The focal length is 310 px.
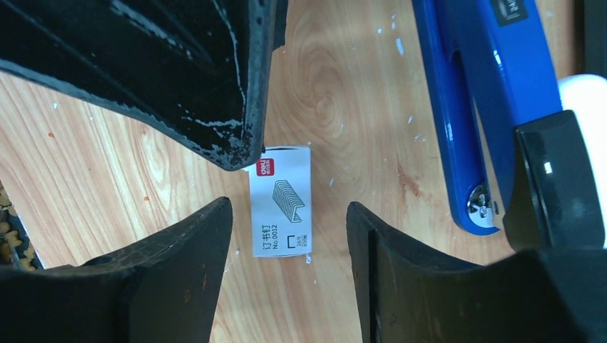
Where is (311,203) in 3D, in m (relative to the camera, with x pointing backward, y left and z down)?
(-0.169, -0.006, 0.018)

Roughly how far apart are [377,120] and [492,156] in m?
0.057

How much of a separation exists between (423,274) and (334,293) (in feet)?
0.446

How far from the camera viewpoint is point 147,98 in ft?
0.209

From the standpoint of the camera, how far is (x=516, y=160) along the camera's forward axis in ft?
0.407

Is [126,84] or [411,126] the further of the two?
[411,126]

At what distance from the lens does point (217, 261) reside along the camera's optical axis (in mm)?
124

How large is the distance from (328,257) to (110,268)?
12.8 cm

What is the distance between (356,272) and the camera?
0.395 ft

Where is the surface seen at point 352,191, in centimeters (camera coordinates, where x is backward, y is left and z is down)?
(-17.1, -2.9, 1.2)

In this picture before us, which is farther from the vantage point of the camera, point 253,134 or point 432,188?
point 432,188

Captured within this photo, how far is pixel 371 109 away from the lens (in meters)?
0.163

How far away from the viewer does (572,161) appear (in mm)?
119

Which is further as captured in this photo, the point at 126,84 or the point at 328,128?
the point at 328,128

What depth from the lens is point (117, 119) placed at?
0.492 feet

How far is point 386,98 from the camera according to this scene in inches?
6.39

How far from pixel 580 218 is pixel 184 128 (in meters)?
0.148
